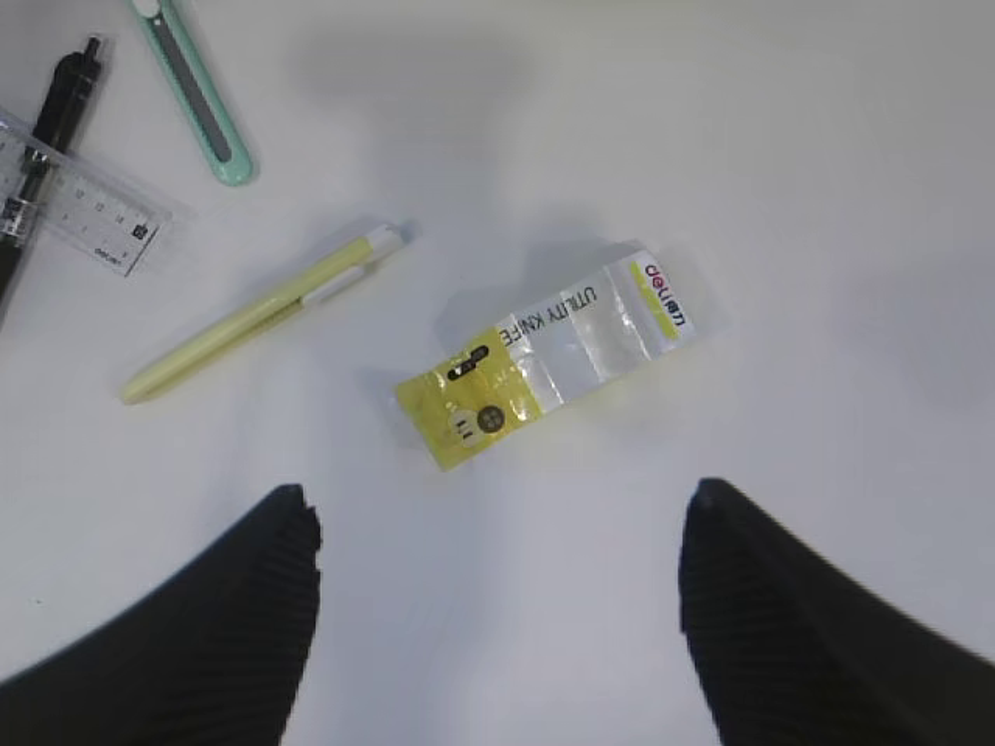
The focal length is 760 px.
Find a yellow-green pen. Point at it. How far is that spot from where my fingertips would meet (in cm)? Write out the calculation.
Where the fingertips would meet: pixel (493, 504), depth ≈ 12.1 cm
Yellow-green pen: pixel (358, 257), depth ≈ 30.4 cm
Forward = object depth - fingertip depth = 30.4 - 12.1 = 18.3 cm
Right of the fingertips ≈ -5.6 cm
Down from the fingertips ≈ -6.0 cm
Straight-line distance = √(forward² + right² + down²) = √(18.3² + (-5.6)² + (-6.0)²) = 20.1 cm
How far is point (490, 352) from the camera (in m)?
0.288
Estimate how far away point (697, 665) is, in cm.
11.2
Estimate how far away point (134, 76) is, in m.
0.328
